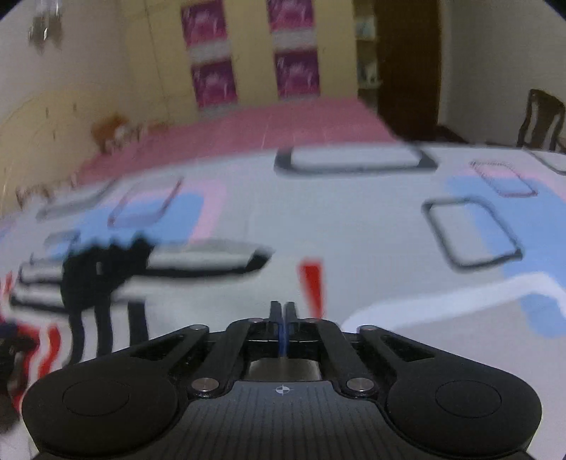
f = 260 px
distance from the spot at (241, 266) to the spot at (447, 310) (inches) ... 7.2
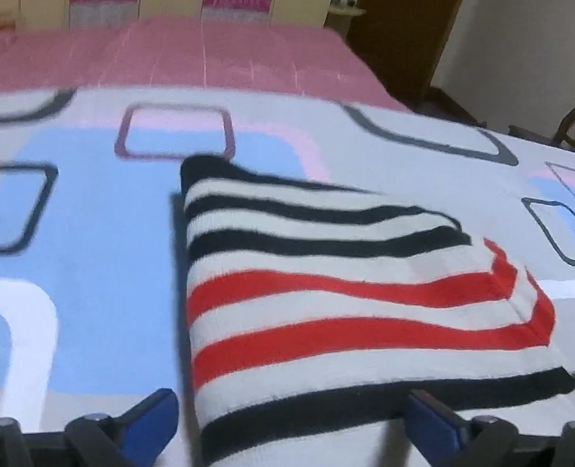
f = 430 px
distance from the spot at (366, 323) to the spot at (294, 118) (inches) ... 12.7
